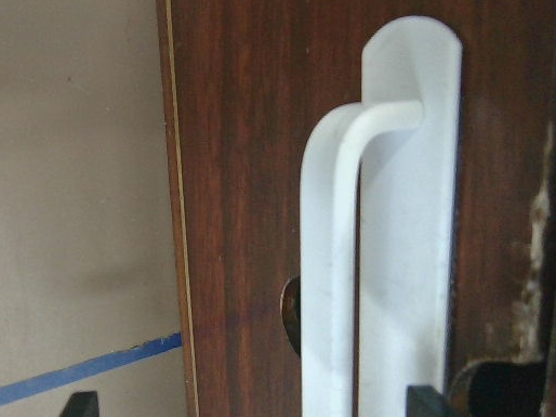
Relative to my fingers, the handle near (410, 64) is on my right.
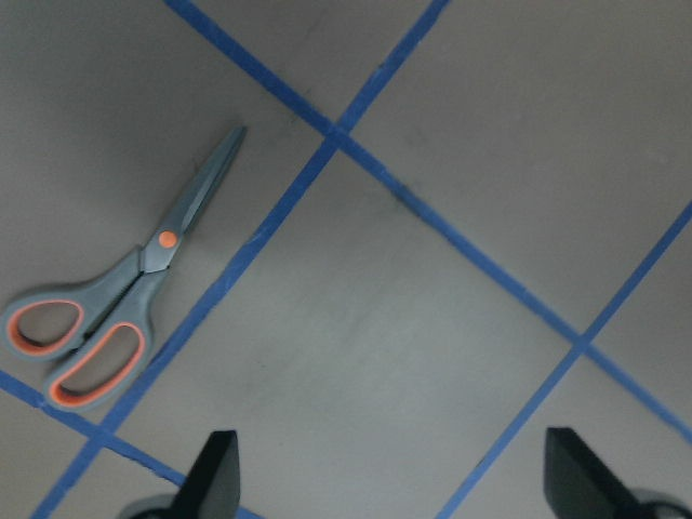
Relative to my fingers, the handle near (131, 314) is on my left.
